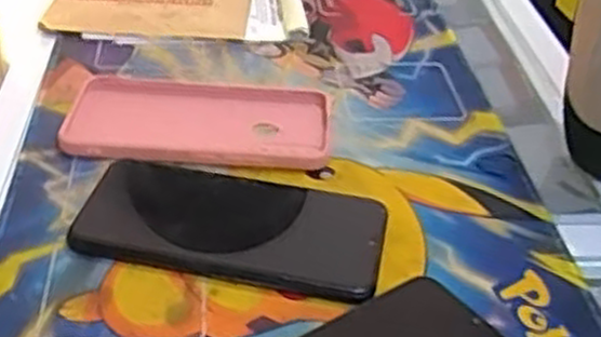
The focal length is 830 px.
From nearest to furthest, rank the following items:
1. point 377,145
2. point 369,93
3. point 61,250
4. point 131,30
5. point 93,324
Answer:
point 93,324 → point 61,250 → point 377,145 → point 369,93 → point 131,30

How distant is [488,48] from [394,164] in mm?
545

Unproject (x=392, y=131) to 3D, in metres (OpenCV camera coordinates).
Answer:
(0.058, -0.024, 0.529)

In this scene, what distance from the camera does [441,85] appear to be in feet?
1.917

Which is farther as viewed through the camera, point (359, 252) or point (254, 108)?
point (254, 108)

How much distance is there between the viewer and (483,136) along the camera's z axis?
0.527 meters

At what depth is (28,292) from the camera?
15.64 inches

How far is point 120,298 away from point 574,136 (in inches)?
10.85

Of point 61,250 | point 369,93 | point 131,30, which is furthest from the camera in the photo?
point 131,30

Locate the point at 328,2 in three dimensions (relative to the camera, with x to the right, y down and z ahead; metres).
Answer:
(0.022, -0.136, 0.680)

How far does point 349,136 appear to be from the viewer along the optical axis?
0.516 meters

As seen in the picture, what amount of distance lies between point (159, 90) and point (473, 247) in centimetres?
22.6

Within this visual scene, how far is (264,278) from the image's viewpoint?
0.412 metres

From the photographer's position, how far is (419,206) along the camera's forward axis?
0.471 metres

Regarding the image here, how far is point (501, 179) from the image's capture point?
1.609 ft

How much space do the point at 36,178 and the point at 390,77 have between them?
253 mm

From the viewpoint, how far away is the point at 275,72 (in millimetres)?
582

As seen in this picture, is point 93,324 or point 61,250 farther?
point 61,250

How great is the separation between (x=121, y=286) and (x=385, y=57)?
0.940 ft

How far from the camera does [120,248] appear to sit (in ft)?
1.380

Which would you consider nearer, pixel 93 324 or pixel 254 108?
pixel 93 324

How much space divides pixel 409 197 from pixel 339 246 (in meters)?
0.069

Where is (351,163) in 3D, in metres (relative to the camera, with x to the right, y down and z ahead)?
(0.030, -0.003, 0.498)
